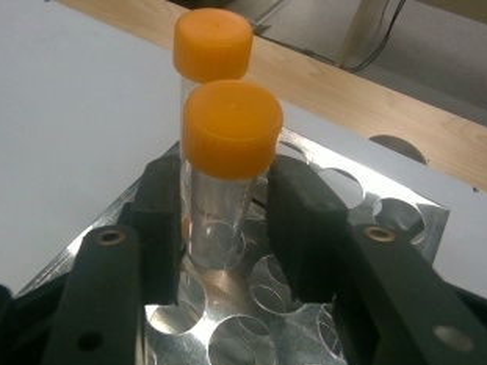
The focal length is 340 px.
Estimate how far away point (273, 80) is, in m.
0.314
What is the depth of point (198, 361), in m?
0.144
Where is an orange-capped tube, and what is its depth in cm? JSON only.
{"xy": [234, 113], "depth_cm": 6.1}
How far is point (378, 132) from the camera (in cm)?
28.3
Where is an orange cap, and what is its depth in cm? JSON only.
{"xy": [213, 36], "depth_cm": 8.4}
